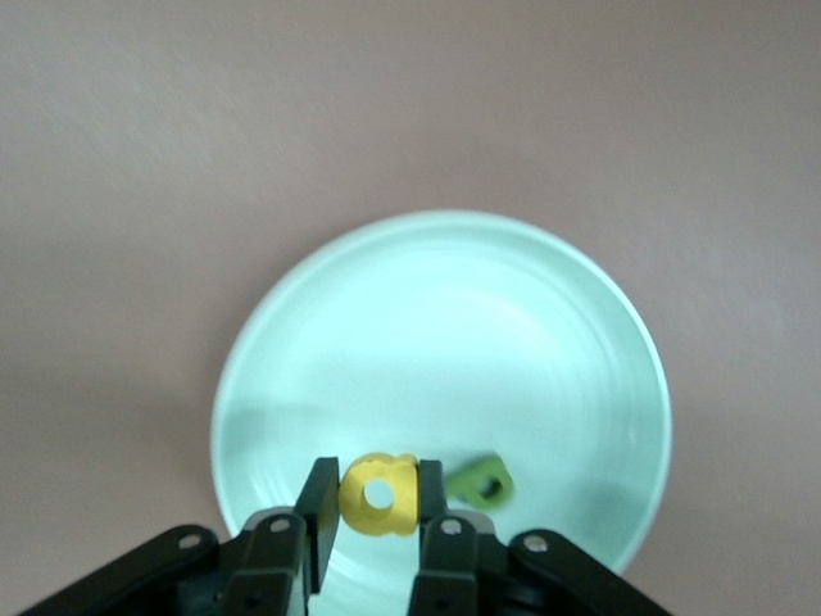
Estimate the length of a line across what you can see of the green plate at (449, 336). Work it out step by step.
Physical span: about 19.1 cm
Opposite edges: (229, 360), (668, 403)
Span in pixels = sqrt((668 - 229)^2 + (403 - 360)^2) = 441 px
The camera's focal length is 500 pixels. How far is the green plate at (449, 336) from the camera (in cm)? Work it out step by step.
Depth = focal length * physical span / span in pixels = 500 * 19.1 / 441 = 21.7 cm
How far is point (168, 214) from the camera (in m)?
0.22
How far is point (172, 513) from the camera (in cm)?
23.0
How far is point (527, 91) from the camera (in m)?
0.23
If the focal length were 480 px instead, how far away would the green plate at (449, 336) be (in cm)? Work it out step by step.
Depth = focal length * physical span / span in pixels = 480 * 19.1 / 441 = 20.8 cm
